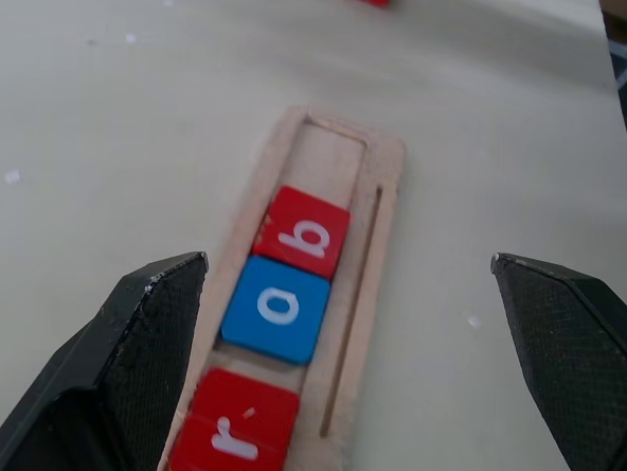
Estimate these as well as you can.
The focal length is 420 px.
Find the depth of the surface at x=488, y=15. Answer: I'd estimate 0.285 m.
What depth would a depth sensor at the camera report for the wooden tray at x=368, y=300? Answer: About 0.156 m from the camera.
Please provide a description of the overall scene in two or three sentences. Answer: A light wooden tray rests on a pale surface and holds two red tiles and one blue tile, each marked with a white letter. Two dark gripper fingers extend into view from the left and right sides. Part of another red object is visible at the top edge of the photo.
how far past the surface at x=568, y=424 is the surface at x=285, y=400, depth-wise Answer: Estimated 0.054 m.
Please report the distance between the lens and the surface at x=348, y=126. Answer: About 0.198 m from the camera.
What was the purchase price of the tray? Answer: The purchase price of the tray cannot be determined from the photo.
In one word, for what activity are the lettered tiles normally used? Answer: Spelling
